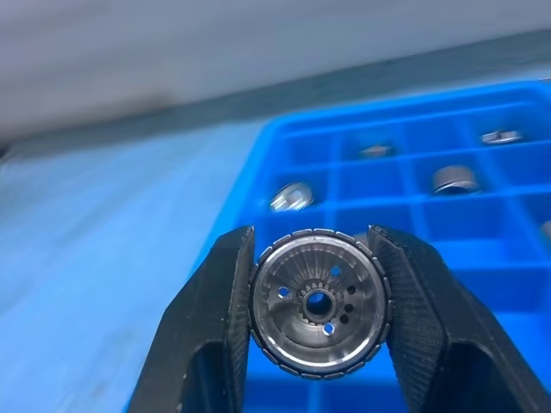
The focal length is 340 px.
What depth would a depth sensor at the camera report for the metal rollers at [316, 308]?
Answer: About 10 cm.
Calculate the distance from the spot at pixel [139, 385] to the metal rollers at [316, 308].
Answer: About 5 cm.
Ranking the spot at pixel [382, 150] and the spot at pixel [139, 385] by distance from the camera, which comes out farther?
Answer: The spot at pixel [382, 150].
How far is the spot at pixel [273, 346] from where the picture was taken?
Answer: About 9 cm.
